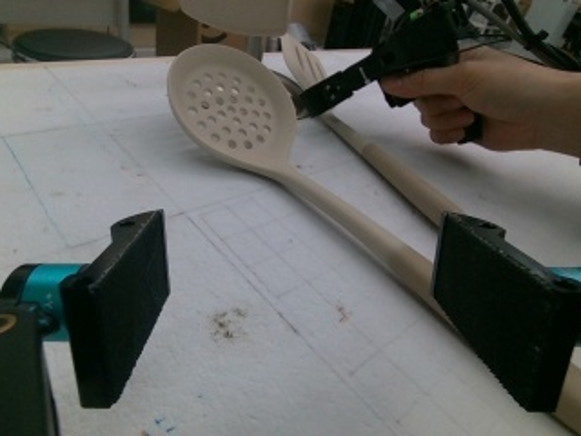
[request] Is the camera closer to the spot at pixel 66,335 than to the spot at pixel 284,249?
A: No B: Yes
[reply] B
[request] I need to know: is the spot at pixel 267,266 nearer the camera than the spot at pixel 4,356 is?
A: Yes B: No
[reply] B
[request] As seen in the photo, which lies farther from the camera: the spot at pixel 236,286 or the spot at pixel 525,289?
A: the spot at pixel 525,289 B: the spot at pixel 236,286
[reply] B
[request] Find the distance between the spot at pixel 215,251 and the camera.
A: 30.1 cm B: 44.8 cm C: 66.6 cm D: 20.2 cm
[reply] D
